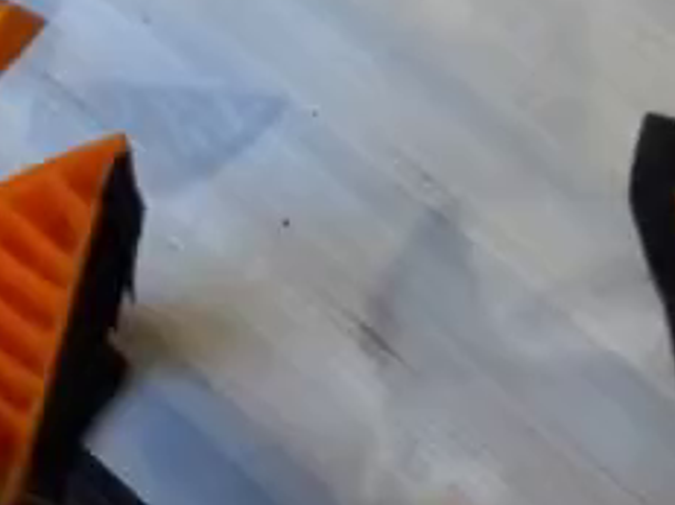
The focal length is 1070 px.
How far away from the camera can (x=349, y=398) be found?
1.375ft

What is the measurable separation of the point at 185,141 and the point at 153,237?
0.04 metres

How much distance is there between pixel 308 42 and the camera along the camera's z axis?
0.42 m

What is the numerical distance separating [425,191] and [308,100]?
0.06 metres

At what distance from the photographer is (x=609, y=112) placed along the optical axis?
390 mm

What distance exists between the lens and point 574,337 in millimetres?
396

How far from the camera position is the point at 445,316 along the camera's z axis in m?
0.41

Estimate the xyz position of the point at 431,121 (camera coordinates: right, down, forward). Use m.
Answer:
(0.036, -0.051, 0.407)

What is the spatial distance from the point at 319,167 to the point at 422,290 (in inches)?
2.46

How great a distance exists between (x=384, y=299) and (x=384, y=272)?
0.01 metres

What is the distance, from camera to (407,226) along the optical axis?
41.1cm

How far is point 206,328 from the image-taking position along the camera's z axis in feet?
1.43

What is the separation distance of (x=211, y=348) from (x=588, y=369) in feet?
0.48

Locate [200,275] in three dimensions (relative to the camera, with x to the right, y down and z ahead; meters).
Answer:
(-0.055, 0.009, 0.435)

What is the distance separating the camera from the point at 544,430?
40.0cm

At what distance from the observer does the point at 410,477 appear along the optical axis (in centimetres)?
41.4

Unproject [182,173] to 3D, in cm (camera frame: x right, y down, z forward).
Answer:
(-6.3, -3.2, 43.6)

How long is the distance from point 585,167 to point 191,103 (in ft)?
0.52
